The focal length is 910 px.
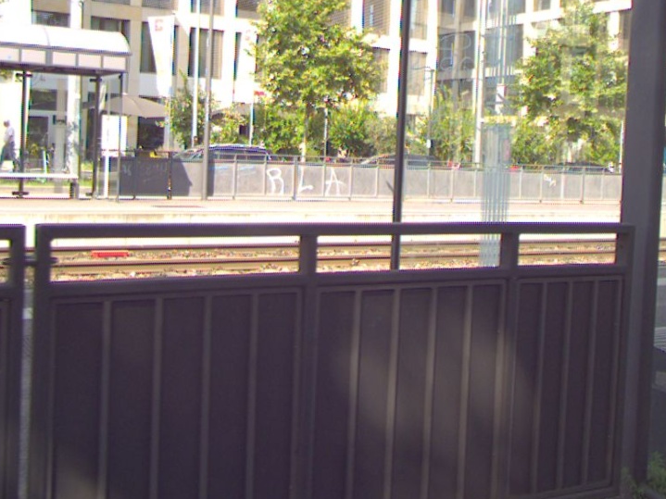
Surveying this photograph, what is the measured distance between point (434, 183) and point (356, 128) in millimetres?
26840

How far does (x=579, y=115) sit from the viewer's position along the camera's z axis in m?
38.1

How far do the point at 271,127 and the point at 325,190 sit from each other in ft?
66.5

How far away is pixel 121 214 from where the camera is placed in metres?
13.1

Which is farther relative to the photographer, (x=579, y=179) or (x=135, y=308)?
(x=579, y=179)

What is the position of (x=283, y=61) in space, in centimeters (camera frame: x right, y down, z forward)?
(-173, -634, 3158)

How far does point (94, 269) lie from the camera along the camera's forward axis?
10.6 metres

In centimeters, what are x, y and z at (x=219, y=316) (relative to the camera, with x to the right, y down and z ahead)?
(-71, 39, 572)

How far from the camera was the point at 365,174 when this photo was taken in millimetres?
20515

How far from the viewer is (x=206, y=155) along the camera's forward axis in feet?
60.5

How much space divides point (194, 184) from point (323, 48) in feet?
43.4

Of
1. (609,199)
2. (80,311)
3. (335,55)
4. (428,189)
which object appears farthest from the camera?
(335,55)

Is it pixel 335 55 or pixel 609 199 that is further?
pixel 335 55

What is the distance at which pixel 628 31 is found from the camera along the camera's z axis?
299 centimetres

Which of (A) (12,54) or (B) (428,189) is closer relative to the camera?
(A) (12,54)

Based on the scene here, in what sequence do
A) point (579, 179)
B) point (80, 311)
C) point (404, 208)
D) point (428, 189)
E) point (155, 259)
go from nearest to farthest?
point (80, 311) < point (155, 259) < point (404, 208) < point (428, 189) < point (579, 179)

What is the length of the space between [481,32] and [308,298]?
9.64 ft

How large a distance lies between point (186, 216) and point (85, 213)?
5.09 ft

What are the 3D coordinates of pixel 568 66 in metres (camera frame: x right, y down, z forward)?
(9.79, -7.38, 38.11)

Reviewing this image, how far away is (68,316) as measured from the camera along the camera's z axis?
17.6 feet

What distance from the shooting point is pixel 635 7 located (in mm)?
3048

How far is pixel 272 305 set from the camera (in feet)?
20.0

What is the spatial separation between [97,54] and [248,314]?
10.6m
